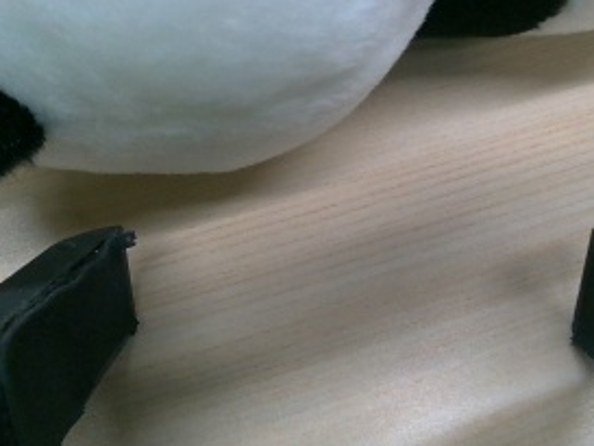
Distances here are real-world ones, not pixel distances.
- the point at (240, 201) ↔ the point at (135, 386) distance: 0.047 metres
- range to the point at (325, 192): 0.117 metres
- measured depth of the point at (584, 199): 0.115 metres
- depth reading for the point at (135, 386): 0.100 metres
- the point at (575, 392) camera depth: 0.098 metres
